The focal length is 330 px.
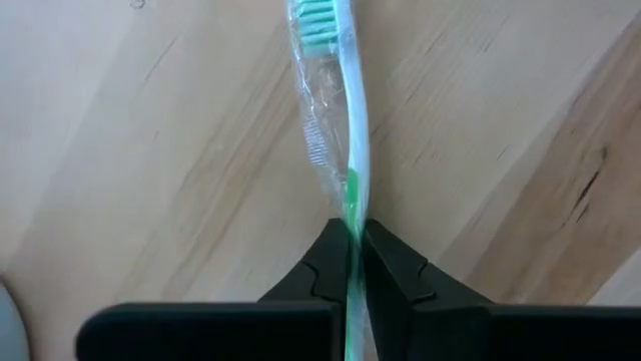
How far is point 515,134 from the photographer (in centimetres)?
8.9

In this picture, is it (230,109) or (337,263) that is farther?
(230,109)

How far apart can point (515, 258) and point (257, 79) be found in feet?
0.305

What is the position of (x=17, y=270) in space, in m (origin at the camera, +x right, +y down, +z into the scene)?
(-0.117, 0.033, 0.123)

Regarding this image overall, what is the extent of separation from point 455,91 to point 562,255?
0.056m

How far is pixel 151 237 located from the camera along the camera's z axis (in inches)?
4.41

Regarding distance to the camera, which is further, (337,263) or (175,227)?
(175,227)

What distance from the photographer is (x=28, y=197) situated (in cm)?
11.8

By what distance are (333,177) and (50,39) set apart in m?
0.105

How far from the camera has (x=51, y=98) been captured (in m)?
0.110

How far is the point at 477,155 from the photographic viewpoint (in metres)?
0.092

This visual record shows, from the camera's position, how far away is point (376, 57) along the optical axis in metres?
0.092

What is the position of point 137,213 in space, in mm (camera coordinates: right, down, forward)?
(-64, 10, 112)

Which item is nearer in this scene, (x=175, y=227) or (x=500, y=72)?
(x=500, y=72)

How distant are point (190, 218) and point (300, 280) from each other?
0.059 m

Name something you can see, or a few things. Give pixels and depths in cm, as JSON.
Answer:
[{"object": "pale toothbrush", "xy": [357, 112], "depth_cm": 9.2}]

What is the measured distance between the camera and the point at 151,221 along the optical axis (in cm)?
11.1

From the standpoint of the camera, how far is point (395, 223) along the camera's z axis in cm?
9.8
